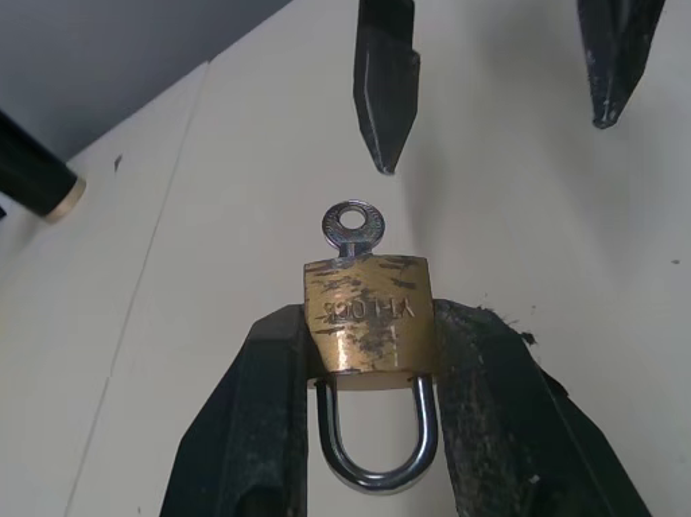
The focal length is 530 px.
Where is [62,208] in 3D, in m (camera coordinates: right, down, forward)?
(-0.344, -0.061, 0.628)

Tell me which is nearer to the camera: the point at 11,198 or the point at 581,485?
the point at 581,485

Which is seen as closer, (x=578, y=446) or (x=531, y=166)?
(x=578, y=446)

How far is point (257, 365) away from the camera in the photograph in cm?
7.3

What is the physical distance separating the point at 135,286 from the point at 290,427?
372 mm

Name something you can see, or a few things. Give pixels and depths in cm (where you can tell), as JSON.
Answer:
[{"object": "key", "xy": [353, 228], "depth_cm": 12.2}, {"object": "silver shackle", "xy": [379, 458]}, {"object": "brass padlock", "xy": [369, 317], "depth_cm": 9.2}]

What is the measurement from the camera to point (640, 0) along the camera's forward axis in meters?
0.126

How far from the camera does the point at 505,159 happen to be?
0.799 ft

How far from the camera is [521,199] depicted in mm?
225

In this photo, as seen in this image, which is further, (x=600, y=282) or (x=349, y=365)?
(x=600, y=282)

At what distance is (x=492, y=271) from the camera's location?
0.212 metres

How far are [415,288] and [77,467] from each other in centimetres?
30.3

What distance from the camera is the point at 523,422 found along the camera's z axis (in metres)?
0.064

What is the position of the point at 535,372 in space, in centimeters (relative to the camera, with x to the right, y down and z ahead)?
(2.5, 1.5, 7.1)

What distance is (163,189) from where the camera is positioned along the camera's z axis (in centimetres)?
48.3

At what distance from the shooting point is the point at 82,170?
0.694m

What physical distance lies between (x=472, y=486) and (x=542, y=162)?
185 mm

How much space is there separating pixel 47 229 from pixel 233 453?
680 mm
